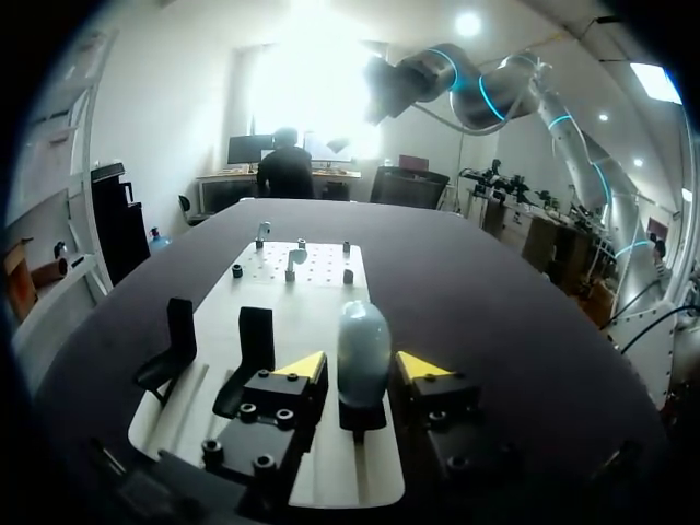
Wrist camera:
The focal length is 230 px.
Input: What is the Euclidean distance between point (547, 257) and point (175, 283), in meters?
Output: They're about 2.0 m apart.
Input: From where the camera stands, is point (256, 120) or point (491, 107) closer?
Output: Point (491, 107) is in front.
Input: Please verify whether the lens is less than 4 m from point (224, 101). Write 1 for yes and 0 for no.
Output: 1
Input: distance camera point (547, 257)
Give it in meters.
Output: I'd estimate 1.4 m.
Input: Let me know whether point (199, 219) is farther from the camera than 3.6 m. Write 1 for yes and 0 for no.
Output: 0
